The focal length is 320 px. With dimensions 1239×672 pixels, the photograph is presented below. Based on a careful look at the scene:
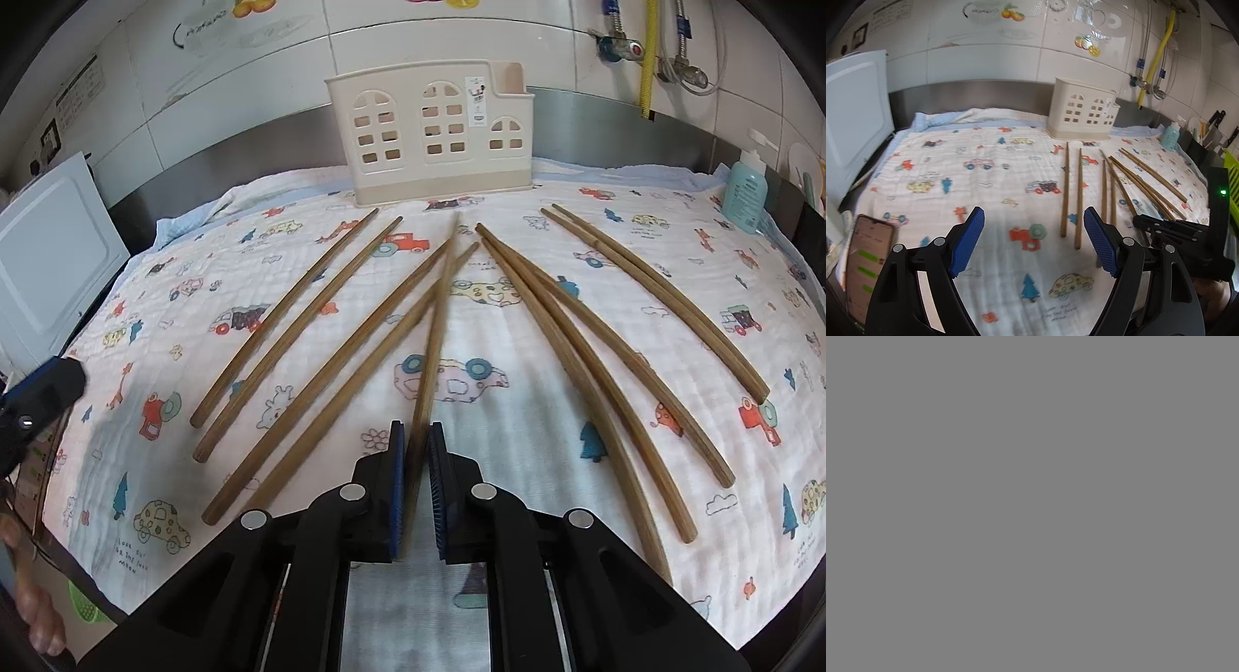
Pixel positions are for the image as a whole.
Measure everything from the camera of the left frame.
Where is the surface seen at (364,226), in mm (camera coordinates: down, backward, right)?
(-112, -266, -42)

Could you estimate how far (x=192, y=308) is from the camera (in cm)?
22.8

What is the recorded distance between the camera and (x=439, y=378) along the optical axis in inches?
5.87

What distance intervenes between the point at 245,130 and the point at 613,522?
0.55 metres

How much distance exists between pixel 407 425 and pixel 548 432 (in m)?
0.06

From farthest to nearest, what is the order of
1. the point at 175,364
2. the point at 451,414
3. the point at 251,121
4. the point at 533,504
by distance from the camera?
1. the point at 251,121
2. the point at 175,364
3. the point at 451,414
4. the point at 533,504

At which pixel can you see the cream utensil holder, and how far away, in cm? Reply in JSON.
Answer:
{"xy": [439, 128], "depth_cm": 23.9}

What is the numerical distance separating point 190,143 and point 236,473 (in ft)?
1.67

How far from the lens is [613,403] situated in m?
0.12

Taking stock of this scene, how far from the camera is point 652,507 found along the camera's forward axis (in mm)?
90

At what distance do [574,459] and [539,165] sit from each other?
14.79 inches

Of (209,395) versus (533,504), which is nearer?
(533,504)

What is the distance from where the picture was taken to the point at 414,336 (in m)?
0.17

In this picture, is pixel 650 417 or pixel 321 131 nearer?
pixel 650 417

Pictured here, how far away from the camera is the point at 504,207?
10.30 inches

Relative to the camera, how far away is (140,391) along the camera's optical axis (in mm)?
171

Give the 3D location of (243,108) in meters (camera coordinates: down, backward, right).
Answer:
(-0.349, -0.305, -0.241)

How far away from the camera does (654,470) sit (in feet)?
0.32
